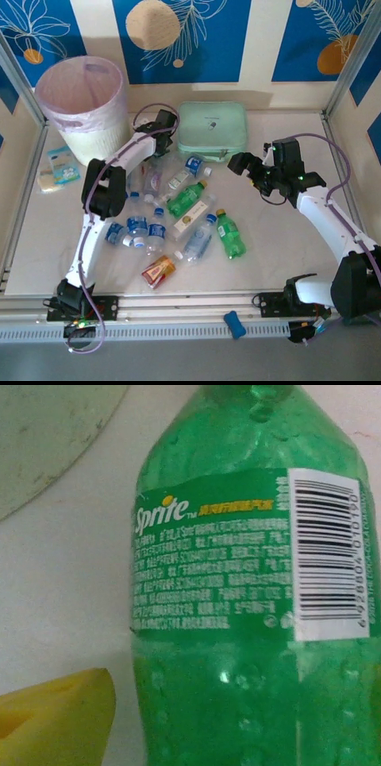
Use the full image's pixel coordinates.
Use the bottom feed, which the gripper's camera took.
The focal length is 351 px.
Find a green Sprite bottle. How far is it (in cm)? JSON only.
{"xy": [255, 610], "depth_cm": 6.2}
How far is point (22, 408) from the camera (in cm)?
7.5
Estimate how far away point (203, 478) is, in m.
0.070
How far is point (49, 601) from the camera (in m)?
0.110
